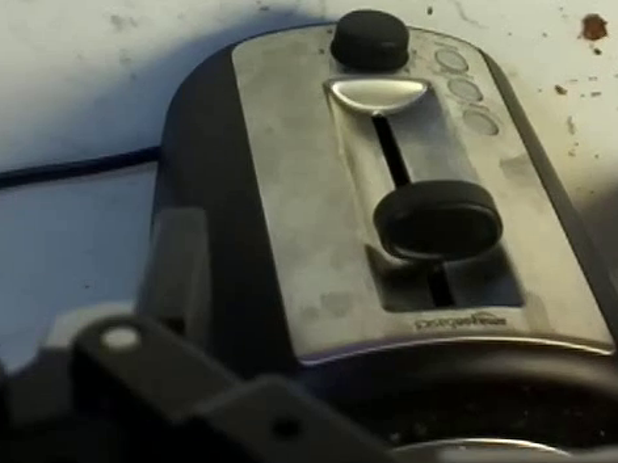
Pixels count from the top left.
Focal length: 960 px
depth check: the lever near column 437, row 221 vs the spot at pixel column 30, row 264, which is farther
the spot at pixel column 30, row 264

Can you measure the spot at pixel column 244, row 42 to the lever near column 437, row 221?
5.3 in

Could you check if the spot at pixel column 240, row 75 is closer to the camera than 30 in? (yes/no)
yes

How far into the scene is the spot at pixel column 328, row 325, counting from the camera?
10.7 in

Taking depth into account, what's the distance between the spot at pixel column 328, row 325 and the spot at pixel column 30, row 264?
9.0 in

